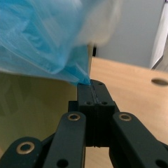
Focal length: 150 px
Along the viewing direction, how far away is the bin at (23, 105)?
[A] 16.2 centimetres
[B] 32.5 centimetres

[A]

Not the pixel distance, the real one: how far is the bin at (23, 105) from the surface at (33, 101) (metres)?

0.012 metres

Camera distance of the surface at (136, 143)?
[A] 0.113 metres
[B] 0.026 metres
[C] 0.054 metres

[C]

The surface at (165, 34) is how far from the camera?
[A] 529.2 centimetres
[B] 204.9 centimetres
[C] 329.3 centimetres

[B]

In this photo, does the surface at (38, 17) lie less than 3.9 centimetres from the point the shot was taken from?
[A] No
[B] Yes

[A]

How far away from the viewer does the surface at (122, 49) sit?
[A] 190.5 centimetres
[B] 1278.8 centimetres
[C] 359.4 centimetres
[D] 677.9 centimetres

[A]

